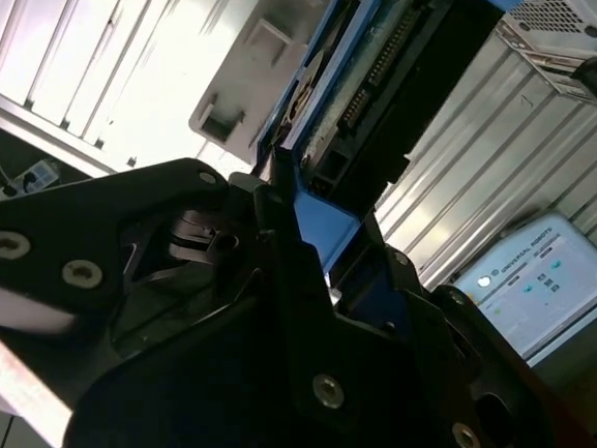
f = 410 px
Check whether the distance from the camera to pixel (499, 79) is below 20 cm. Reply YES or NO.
NO.
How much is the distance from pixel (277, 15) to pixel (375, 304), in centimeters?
A string stretched from pixel (277, 15) to pixel (375, 304) would measure 37.1 cm.
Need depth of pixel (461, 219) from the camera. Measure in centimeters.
The camera sees pixel (461, 219) at a depth of 54.6 cm.
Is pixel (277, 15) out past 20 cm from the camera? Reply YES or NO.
YES.
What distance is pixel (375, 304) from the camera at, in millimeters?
The camera is separated from pixel (375, 304) by 117 mm.
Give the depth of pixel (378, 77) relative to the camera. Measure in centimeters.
Looking through the camera, pixel (378, 77) is about 11.9 cm away.
